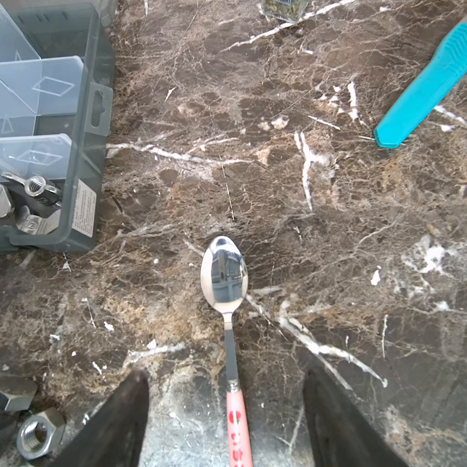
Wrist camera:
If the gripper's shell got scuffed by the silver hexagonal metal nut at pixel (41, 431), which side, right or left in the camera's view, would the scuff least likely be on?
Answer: Right
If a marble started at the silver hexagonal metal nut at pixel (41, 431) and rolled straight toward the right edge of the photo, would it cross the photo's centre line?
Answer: Yes
